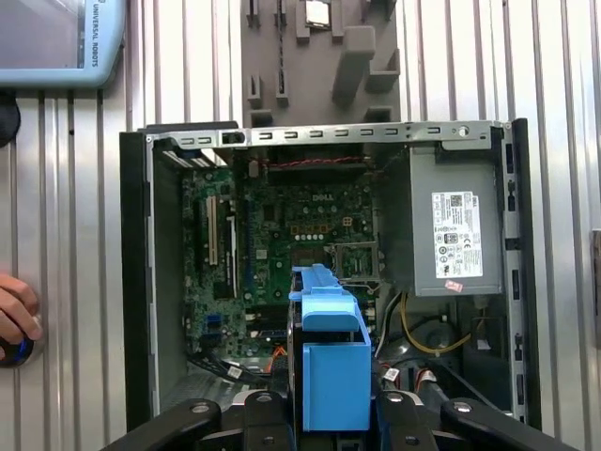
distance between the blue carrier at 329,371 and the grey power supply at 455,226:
10.5 inches.
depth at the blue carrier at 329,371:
4.4 inches.
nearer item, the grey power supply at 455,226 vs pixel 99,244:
The grey power supply at 455,226.
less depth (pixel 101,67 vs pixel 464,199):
Pixel 464,199.
